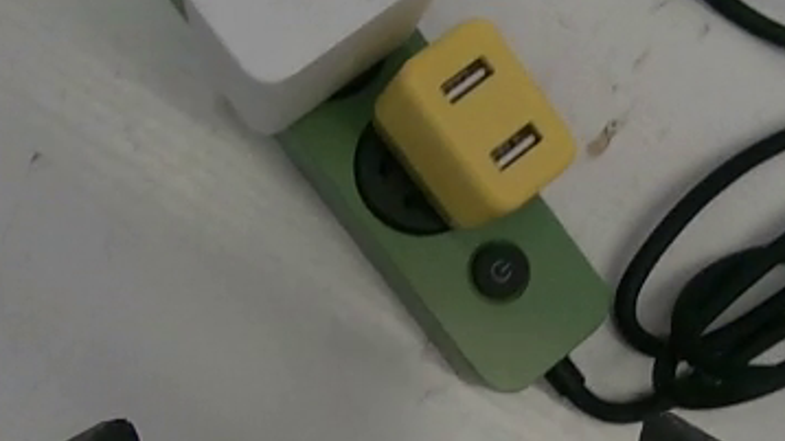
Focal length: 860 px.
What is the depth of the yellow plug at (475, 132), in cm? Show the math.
Actual size ≈ 3.9 cm
Edges: (418, 53), (525, 201)
Apparent size = √((525 − 418)² + (201 − 53)²) = 183 px
Depth = focal length × actual size ÷ apparent size = 860 × 3.9 ÷ 183 = 18.3 cm
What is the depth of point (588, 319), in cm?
24.0
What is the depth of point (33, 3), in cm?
23.8
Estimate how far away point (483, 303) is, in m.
0.234
